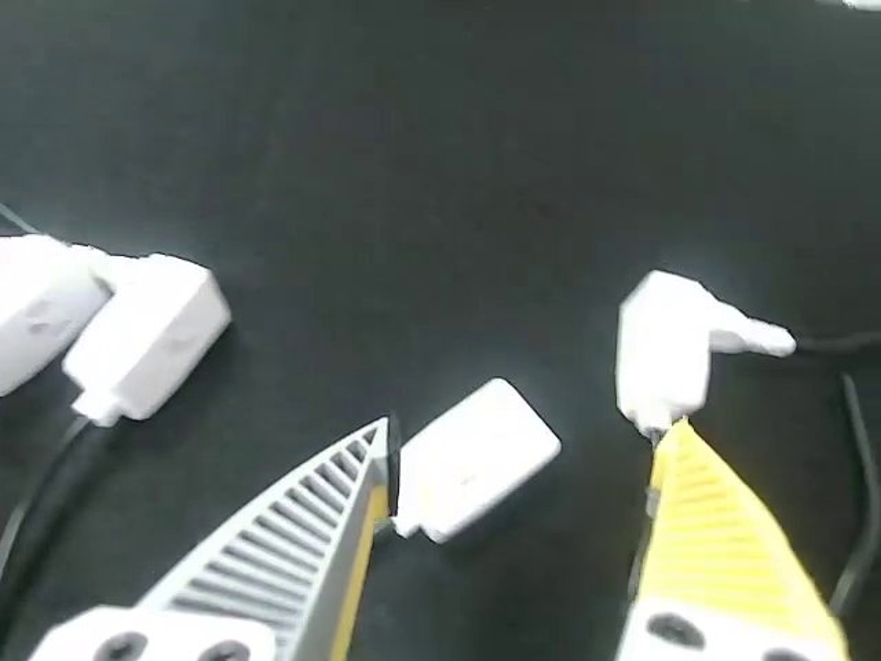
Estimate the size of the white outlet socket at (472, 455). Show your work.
Physical size ≈ 5.7 cm
Edges: (393, 519), (531, 409)
Apparent size = √((531 - 393)² + (519 - 409)²) = 176 px
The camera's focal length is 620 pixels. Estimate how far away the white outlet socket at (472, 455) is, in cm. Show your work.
Distance = focal length · physical size / apparent size = 620 · 5.7 / 176 = 20.1 cm
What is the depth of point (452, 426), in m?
0.201
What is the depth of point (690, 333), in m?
0.221
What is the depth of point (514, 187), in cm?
28.3
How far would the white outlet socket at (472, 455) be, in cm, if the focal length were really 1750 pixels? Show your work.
Distance = focal length · physical size / apparent size = 1750 · 5.7 / 176 = 56.7 cm
